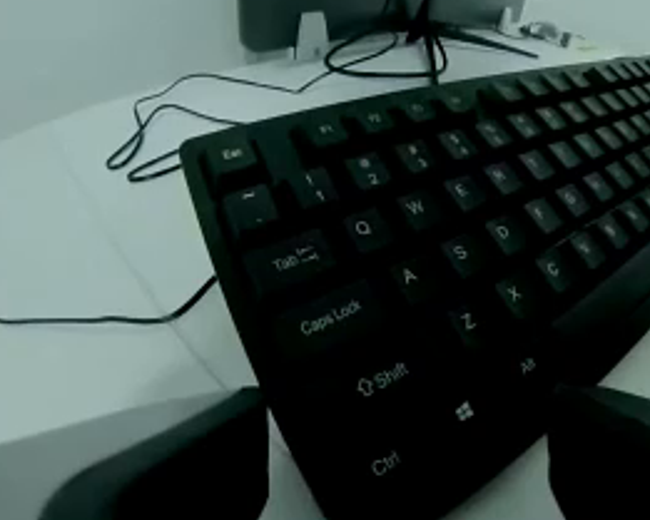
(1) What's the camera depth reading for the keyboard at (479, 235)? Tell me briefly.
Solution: Along the camera's viewing axis, the keyboard at (479, 235) is 11.4 cm out.
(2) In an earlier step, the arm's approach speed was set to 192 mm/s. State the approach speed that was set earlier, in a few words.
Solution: 192 mm/s
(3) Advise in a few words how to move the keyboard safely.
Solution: Grip the edge gently, avoid pressing keys
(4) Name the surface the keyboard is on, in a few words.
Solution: A white tabletop
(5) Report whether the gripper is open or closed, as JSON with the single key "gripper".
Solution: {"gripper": "open"}
